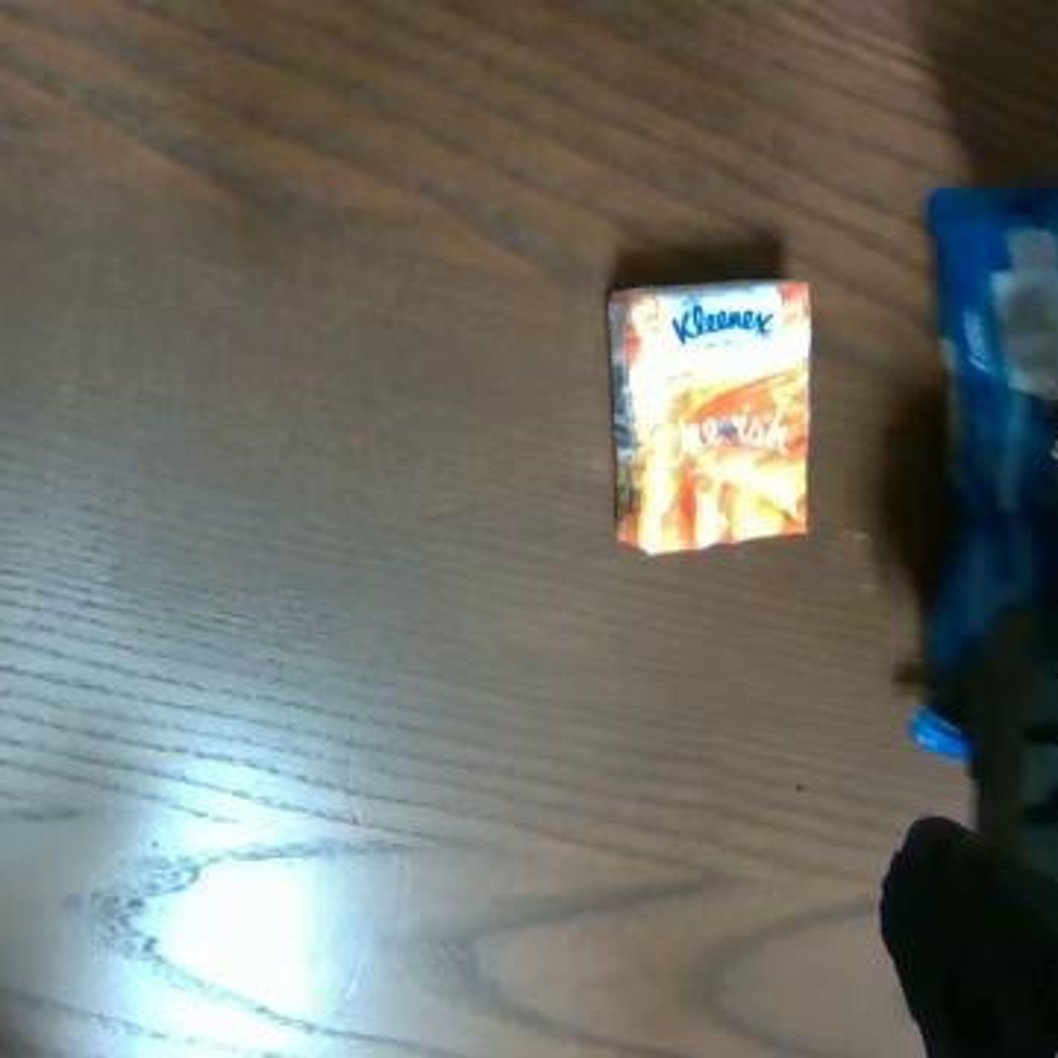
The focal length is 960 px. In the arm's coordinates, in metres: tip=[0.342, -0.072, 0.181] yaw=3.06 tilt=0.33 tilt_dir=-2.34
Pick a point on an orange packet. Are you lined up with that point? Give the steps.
Orange packet: pixel (709, 342)
Going straight down, the gripper lands at: (281, 518)
Gap right in the picture ≈ 0.115 m
Gap up in the picture ≈ 0.053 m
Picture right, in the arm's axes = (cos(yaw), sin(yaw)) = (cos(3.06), sin(3.06)) = (-0.997, 0.082)
Picture up, in the arm's axes = (-sin(yaw), cos(yaw)) = (-0.082, -0.997)
Move = gap right · picture right + gap up · picture up = 0.115 · (-0.997, 0.082) + 0.053 · (-0.082, -0.997) = (-0.119, -0.043) m
Target = tip + move = (0.342, -0.072) + (-0.119, -0.043) = (0.223, -0.115) m
Length of the move = √((-0.119)² + (-0.043)²) = 0.127 m
Lined up (within 0.02 m)? 0.127 ≥ 0.02, so no
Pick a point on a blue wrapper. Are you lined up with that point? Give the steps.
Blue wrapper: pixel (1038, 245)
Going straight down, the gripper lands at: (281, 518)
Gap right in the picture ≈ 0.226 m
Gap up in the picture ≈ 0.083 m
Picture right, in the arm's axes = (cos(yaw), sin(yaw)) = (cos(3.06), sin(3.06)) = (-0.997, 0.082)
Picture up, in the arm's axes = (-sin(yaw), cos(yaw)) = (-0.082, -0.997)
Move = gap right · picture right + gap up · picture up = 0.226 · (-0.997, 0.082) + 0.083 · (-0.082, -0.997) = (-0.232, -0.064) m
Target = tip + move = (0.342, -0.072) + (-0.232, -0.064) = (0.110, -0.136) m
Length of the move = √((-0.232)² + (-0.064)²) = 0.241 m
Lined up (within 0.02 m)? 0.241 ≥ 0.02, so no
